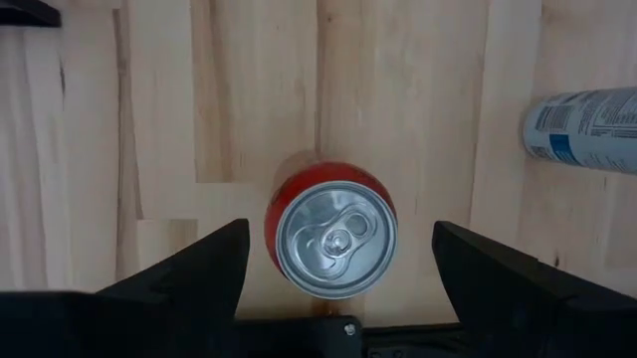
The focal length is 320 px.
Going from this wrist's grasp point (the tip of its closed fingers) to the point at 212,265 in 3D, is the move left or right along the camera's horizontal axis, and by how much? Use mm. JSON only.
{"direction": "left", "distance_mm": 34}

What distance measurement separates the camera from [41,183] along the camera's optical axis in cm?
23.8

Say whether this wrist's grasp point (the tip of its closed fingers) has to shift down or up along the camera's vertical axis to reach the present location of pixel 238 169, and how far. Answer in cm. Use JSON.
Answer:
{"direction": "up", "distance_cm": 2.9}

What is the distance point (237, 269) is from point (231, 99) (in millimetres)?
185

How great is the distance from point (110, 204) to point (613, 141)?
0.350 m

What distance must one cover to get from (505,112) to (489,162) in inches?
1.73

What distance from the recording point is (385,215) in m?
0.144

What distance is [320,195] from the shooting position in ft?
0.450

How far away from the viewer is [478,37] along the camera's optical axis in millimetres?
261

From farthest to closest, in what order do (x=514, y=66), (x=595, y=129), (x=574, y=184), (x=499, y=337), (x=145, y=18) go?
(x=574, y=184) > (x=514, y=66) > (x=145, y=18) > (x=595, y=129) > (x=499, y=337)

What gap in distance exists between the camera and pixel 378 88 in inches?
10.13

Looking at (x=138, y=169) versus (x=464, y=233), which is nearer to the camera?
(x=464, y=233)

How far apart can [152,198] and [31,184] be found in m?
0.087

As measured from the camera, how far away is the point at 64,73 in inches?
9.06

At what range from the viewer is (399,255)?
280mm

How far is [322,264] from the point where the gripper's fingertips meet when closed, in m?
0.038

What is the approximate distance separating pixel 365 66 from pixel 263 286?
19.8cm

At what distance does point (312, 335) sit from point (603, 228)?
28.7cm

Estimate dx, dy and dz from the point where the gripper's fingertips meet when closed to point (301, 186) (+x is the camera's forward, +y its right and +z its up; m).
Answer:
(0.033, -0.019, 0.017)

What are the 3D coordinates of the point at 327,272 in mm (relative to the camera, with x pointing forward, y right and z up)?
(143, 3, -40)

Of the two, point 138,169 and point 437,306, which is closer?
point 138,169

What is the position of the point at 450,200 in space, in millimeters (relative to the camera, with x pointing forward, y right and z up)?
(278, 112, -16)

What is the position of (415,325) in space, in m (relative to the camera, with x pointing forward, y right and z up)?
(0.289, 0.086, -0.130)

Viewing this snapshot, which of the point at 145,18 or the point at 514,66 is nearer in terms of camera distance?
the point at 145,18

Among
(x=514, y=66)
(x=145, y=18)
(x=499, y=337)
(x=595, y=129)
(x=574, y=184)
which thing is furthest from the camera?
(x=574, y=184)

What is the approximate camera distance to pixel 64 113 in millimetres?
234

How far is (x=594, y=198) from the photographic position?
0.293 m
